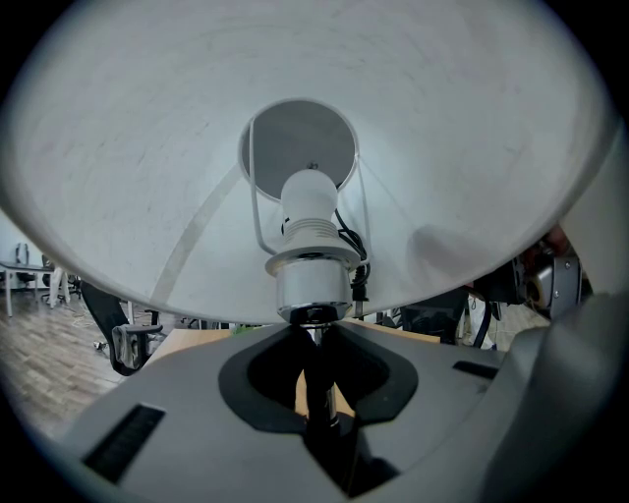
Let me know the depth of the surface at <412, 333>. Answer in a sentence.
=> The range from the camera to the surface at <412, 333> is 703 millimetres.
